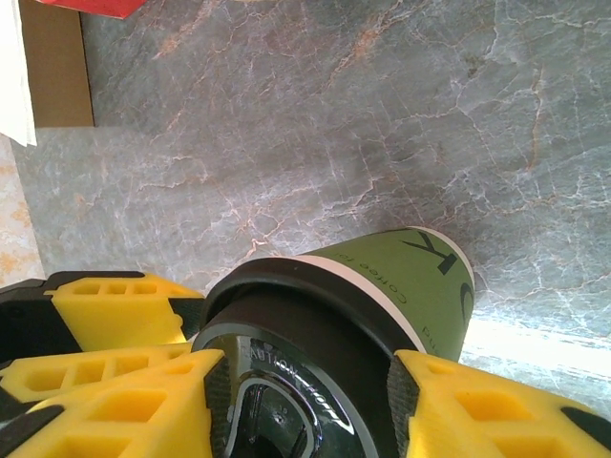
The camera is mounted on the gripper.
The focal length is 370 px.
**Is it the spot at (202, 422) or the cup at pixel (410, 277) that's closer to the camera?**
spot at (202, 422)

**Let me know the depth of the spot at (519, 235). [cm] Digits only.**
17.2

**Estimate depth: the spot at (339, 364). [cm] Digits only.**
9.7

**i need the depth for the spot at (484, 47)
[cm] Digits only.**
16.3

